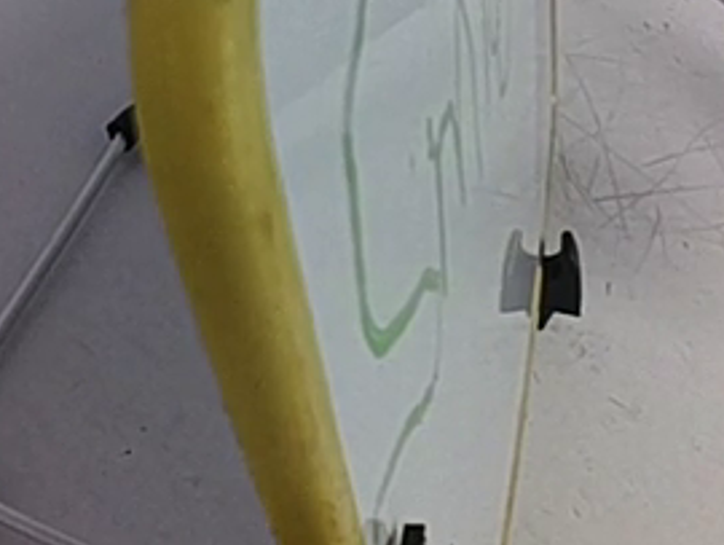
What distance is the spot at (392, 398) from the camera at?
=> Estimated at 9.8 cm.
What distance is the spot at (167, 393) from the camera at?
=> Estimated at 25.4 cm.
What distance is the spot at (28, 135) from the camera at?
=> Estimated at 28.6 cm.
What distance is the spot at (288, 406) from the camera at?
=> Estimated at 6.3 cm.
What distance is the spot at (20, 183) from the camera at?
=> Estimated at 27.3 cm.
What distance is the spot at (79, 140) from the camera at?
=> Estimated at 29.6 cm.
